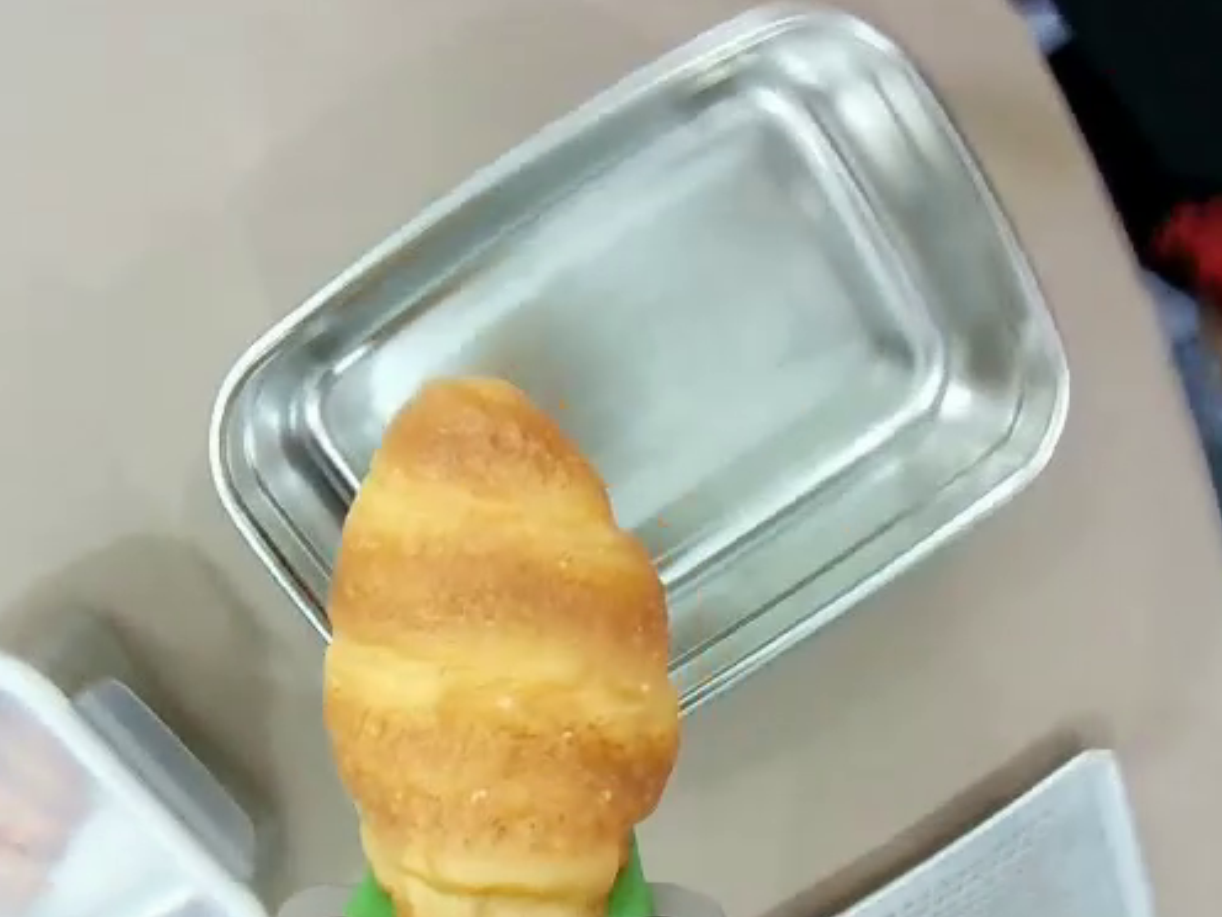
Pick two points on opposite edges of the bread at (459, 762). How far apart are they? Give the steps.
True size ~ 4.4 cm
Edge pixels: (341, 777), (679, 736)
Size in the image = sqrt((679 - 341)**2 + (777 - 736)**2) = 340 px
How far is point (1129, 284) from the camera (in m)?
0.224
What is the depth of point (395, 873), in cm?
10.6
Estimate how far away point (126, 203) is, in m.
0.219
